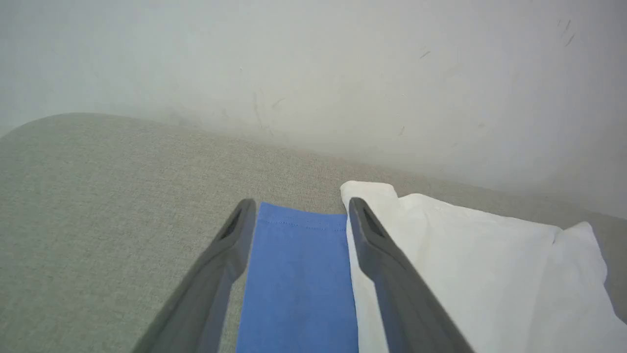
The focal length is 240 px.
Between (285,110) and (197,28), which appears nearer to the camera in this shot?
(197,28)

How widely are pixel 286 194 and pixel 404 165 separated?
1.011 feet

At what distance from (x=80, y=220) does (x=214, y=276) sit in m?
0.228

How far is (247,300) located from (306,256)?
6.2 centimetres

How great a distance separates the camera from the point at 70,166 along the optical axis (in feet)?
0.838

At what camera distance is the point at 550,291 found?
9.40 inches

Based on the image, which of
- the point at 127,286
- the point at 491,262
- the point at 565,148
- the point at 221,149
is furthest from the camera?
the point at 565,148

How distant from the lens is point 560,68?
13.15 inches

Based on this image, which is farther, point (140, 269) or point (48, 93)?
point (48, 93)

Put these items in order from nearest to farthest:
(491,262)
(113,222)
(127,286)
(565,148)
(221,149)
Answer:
(127,286)
(113,222)
(491,262)
(221,149)
(565,148)

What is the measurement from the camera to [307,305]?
195 millimetres

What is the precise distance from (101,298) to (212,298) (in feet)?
0.578

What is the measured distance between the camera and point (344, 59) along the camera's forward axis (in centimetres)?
36.3

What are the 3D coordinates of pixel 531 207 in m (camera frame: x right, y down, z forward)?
(0.353, 0.057, 0.377)

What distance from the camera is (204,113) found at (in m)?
0.458

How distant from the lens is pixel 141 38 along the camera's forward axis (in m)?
0.368

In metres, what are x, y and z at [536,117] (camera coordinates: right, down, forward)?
(0.377, -0.092, 0.393)

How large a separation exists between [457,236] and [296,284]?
0.195m

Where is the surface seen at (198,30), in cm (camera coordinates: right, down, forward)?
(-16.6, -20.9, 35.2)

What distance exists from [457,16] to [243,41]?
29.5cm

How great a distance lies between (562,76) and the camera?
34.2 centimetres

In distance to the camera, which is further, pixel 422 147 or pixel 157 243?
pixel 422 147

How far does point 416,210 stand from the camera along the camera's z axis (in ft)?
0.964
